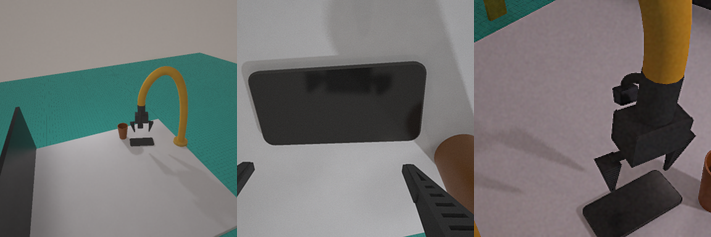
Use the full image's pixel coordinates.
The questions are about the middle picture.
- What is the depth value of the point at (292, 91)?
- 173 mm
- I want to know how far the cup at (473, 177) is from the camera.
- 146 mm
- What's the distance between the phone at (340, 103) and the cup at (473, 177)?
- 120 mm
